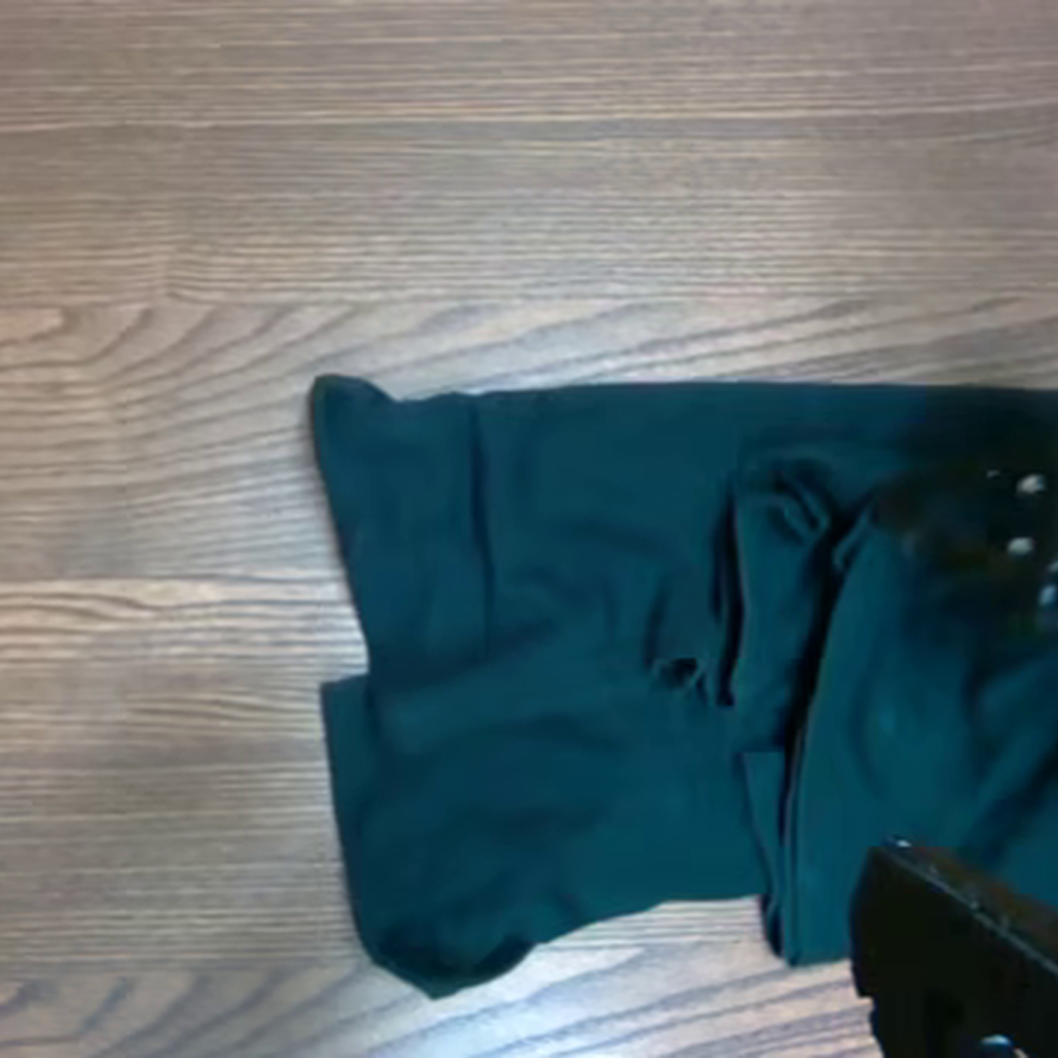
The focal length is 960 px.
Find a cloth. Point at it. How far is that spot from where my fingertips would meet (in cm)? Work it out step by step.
Where the fingertips would meet: at (402, 869), depth ≈ 9.5 cm
Cloth: at (686, 700), depth ≈ 40.9 cm
Ahead = object depth − fingertip depth = 40.9 − 9.5 = 31.4 cm
Right of the fingertips ≈ 11.9 cm
Down from the fingertips ≈ 3.9 cm
Total distance = √(ahead² + right² + down²) = √(31.4² + 11.9² + 3.9²) = 33.8 cm
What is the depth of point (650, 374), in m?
0.436
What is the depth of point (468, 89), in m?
0.455
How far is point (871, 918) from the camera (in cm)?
9.3
